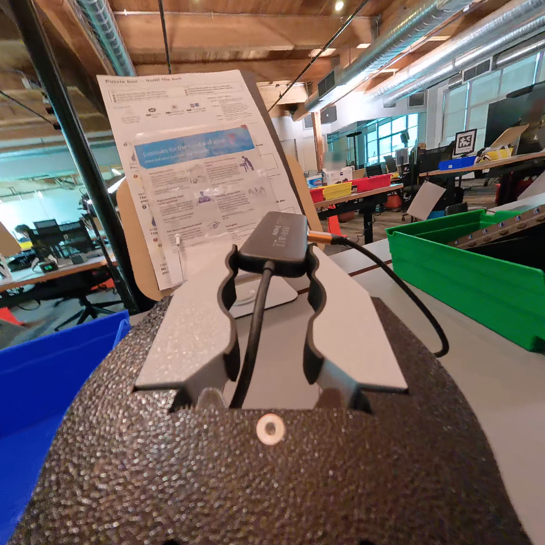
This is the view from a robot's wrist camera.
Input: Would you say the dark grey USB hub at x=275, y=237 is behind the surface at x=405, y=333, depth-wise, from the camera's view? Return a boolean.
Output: true
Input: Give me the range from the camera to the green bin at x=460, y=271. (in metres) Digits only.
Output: 0.317
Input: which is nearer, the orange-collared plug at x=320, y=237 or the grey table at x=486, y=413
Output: orange-collared plug
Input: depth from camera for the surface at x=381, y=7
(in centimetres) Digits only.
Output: 382.7
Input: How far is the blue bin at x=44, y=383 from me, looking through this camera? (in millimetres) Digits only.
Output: 301
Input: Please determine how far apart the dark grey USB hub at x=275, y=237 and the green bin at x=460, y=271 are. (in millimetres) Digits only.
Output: 308
